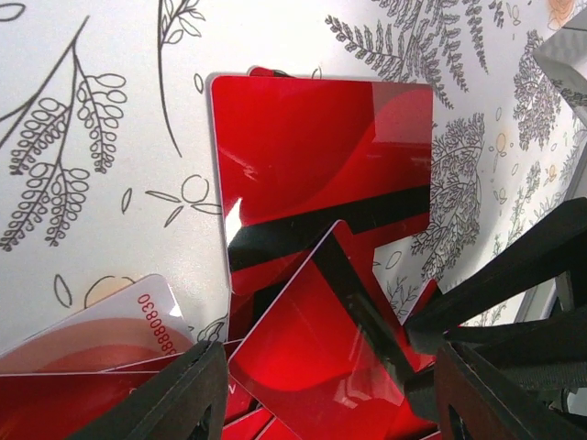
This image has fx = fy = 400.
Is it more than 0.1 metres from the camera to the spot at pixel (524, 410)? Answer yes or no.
No
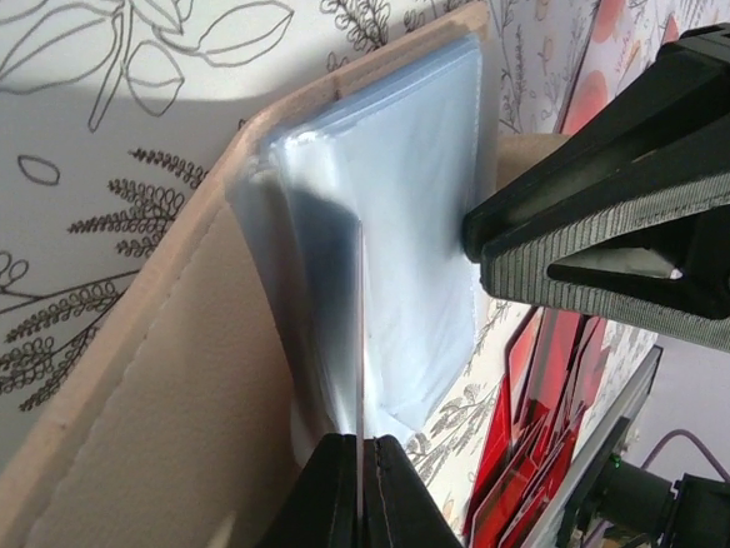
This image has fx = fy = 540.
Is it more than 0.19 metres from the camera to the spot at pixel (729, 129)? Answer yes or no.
No
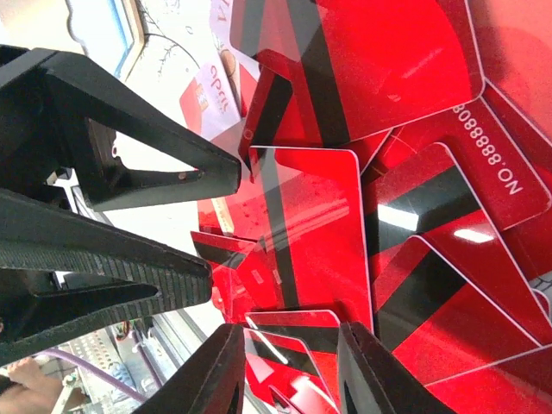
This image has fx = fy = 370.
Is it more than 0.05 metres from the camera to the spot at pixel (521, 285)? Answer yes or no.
Yes
